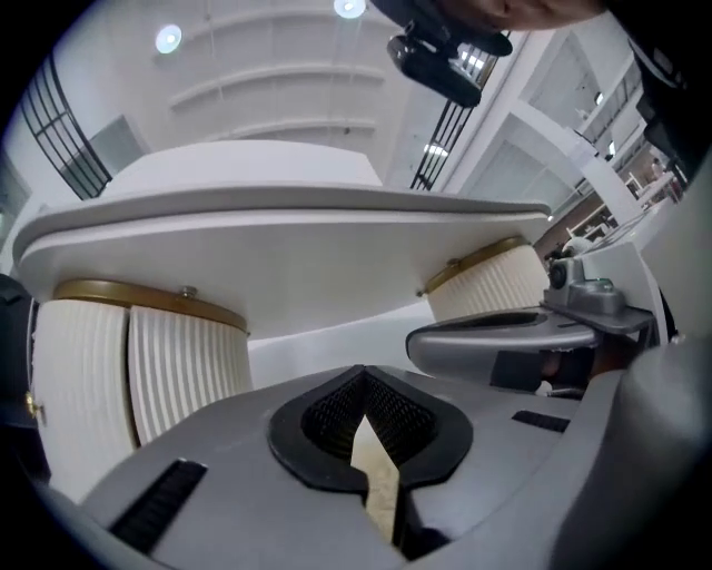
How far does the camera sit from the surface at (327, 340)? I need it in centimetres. 59.2
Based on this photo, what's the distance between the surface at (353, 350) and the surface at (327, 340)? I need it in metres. 0.101
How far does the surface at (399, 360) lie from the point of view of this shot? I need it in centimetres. 60.2
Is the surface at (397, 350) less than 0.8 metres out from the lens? Yep.
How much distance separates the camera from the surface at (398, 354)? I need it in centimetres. 60.9
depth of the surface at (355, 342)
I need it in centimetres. 60.6
